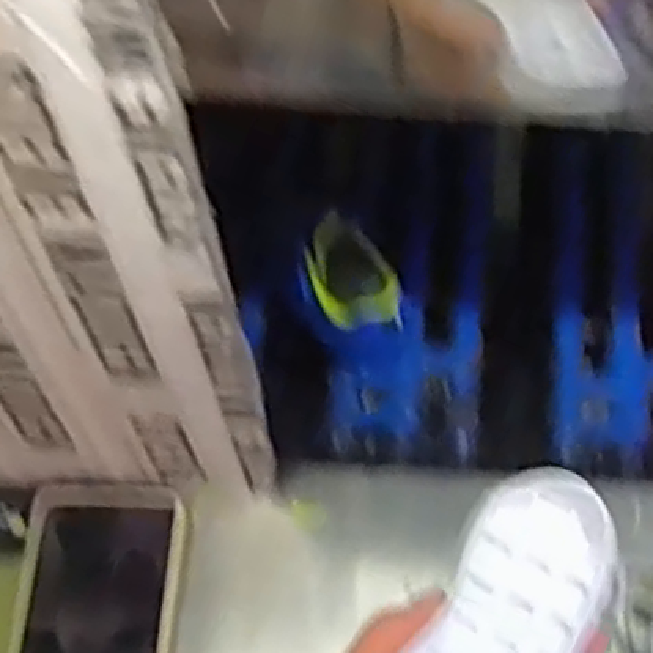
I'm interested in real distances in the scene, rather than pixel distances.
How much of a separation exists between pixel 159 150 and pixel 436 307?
0.31 m

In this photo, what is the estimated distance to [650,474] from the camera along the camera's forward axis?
59.5 cm

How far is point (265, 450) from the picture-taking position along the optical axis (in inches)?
21.24

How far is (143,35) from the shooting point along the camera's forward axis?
0.36 meters

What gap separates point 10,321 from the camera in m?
0.49

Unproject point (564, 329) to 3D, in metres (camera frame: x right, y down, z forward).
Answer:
(0.155, 0.002, 0.658)

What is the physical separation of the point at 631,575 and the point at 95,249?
0.30 meters

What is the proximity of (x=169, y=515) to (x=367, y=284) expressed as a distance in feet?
0.58

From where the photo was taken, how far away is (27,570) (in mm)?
564

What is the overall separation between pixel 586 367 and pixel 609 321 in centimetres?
3.7

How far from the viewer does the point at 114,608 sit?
0.55m

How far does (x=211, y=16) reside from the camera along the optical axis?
35.3 cm

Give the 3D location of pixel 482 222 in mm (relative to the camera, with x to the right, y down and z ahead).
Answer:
(106, -69, 694)

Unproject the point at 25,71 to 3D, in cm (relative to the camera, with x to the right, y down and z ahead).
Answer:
(-9.8, -8.3, 37.5)

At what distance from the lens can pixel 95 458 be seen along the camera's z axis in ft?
1.86

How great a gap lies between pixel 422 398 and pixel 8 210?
0.30 metres

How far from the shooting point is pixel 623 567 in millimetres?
512

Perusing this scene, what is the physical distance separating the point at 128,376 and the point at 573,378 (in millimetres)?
284
